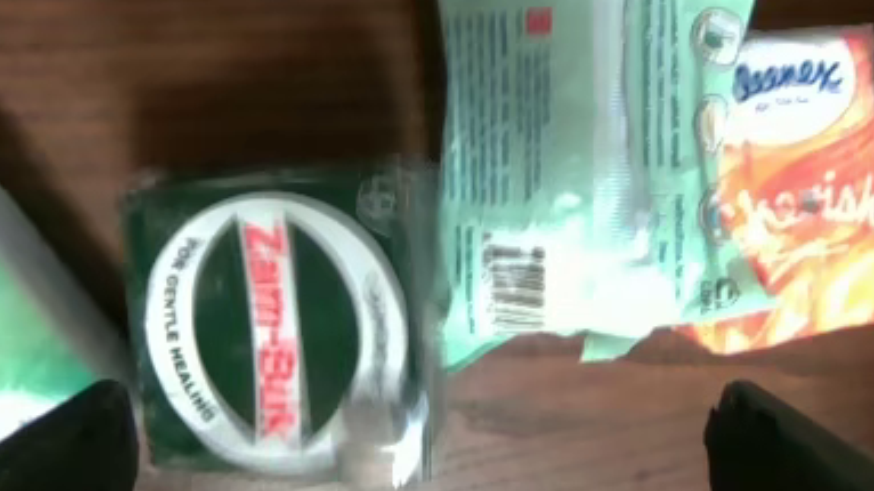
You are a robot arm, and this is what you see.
Question: Robot, how far forward along the tool axis is the barcode from your fingertips?
Answer: 6.1 centimeters.

Question: lateral offset of the orange packet from the end effector's fingertips.
Answer: Right 9.0 centimeters.

Question: Would you need to slide right to line up with the barcode?
Answer: Yes.

